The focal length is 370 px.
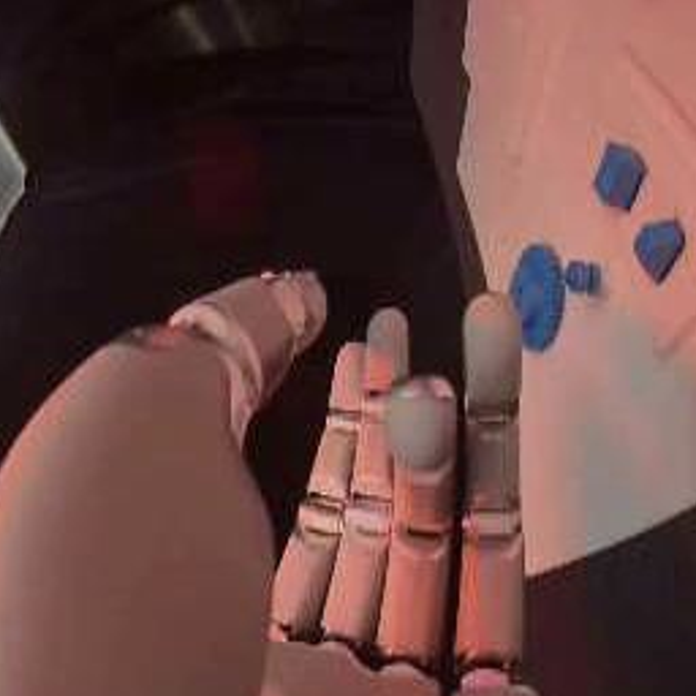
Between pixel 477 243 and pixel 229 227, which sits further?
pixel 229 227

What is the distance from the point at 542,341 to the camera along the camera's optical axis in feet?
0.821

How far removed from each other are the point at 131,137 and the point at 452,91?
1.272m

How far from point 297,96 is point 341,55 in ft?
0.593

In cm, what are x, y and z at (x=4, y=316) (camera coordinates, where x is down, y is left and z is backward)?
(-14.0, 114.9, -90.2)

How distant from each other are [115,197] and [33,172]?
700mm

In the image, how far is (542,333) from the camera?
0.815 ft

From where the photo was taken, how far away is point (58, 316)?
87.9 centimetres

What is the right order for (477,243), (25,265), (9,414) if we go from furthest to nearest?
(25,265) → (9,414) → (477,243)

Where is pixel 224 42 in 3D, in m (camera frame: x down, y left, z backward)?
(-0.810, 0.340, -1.030)

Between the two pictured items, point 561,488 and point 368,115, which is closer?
point 561,488

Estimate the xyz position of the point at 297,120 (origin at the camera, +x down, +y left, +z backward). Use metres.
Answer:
(-0.592, 0.134, -1.139)

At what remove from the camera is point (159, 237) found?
0.966 m

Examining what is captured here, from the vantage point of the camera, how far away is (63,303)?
0.900 metres

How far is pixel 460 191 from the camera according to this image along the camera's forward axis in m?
0.436

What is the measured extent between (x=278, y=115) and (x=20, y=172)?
124.0 centimetres

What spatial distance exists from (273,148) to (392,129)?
366 mm

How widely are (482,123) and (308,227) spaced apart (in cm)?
64.7

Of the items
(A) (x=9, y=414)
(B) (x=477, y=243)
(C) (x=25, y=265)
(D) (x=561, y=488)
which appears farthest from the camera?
(C) (x=25, y=265)

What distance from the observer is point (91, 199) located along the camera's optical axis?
1.079 metres

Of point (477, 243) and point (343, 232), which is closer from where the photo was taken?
point (477, 243)

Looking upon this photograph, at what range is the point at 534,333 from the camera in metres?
0.257

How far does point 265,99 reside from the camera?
1153mm
